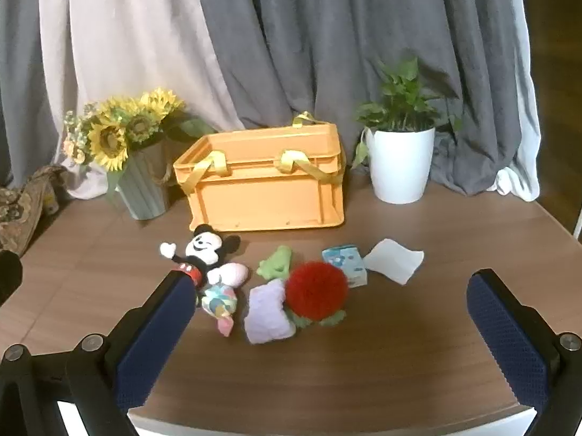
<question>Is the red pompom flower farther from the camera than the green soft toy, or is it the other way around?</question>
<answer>the green soft toy</answer>
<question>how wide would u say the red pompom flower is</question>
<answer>7.4cm</answer>
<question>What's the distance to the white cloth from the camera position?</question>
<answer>47.9cm</answer>
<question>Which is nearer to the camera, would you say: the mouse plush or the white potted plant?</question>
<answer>the mouse plush</answer>
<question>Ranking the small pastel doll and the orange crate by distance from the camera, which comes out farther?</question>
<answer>the orange crate</answer>
